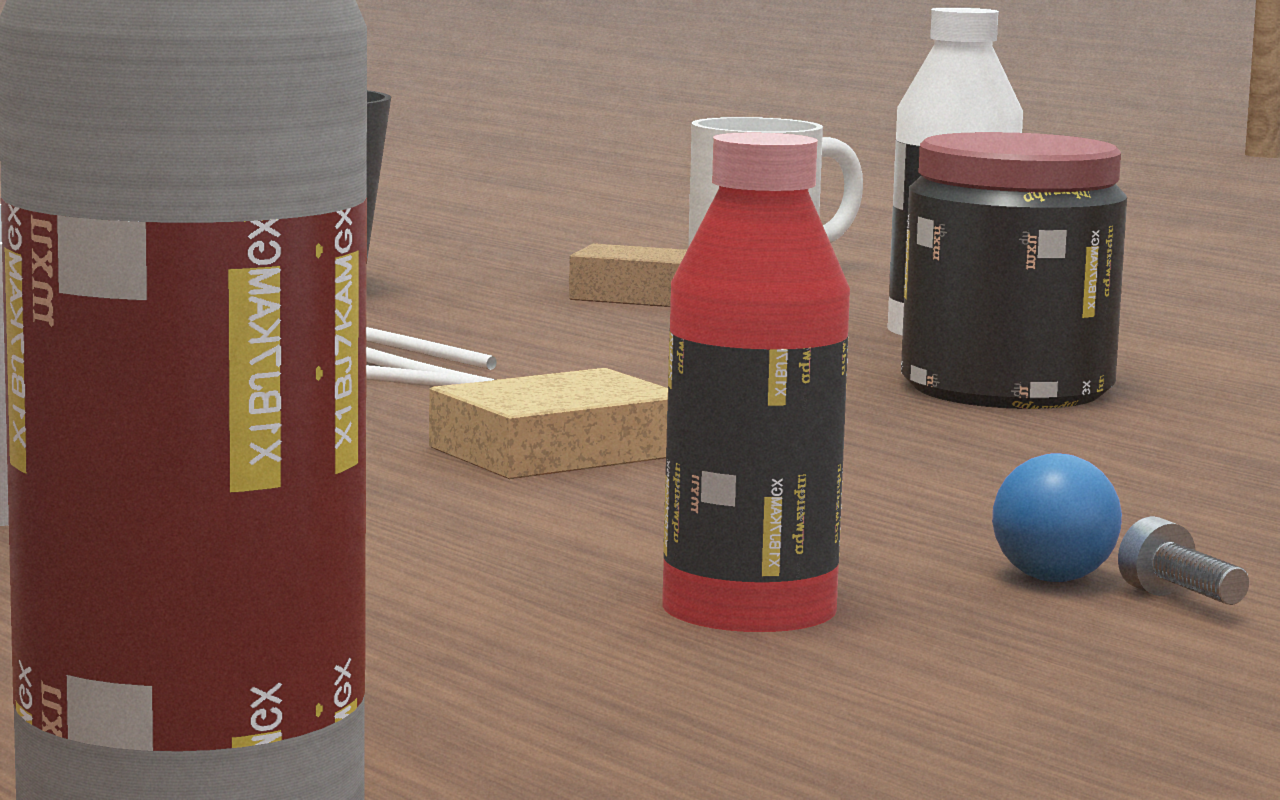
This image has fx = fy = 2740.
Input: Quick one: depth of the jar at pixel column 1014, row 270?
Output: 1085 millimeters
Input: Estimate the real-world distance between the jar at pixel column 1014, row 270 and the box at pixel column 550, row 422.
Output: 222 millimeters
Input: Camera-to-box at pixel column 550, row 422 range?
Output: 970 millimeters
Input: Depth reading at point column 1042, row 129?
Output: 2098 millimeters
Input: How far back from the lens is the bolt at pixel column 1176, row 563?
Output: 827 millimeters
